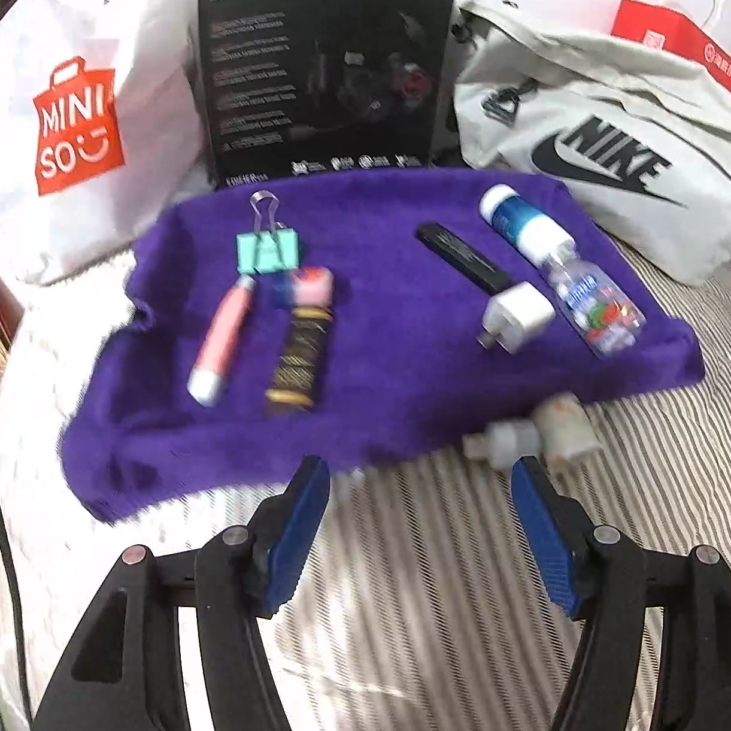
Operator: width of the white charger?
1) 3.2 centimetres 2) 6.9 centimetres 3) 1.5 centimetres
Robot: 1
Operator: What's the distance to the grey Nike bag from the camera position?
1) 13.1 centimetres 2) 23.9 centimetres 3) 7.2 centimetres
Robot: 2
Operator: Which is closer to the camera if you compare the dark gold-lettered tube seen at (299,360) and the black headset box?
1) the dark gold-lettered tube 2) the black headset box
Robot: 1
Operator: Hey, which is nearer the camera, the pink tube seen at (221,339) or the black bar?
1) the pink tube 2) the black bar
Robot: 1
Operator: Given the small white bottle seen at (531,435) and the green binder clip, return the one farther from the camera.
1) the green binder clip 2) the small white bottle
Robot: 1
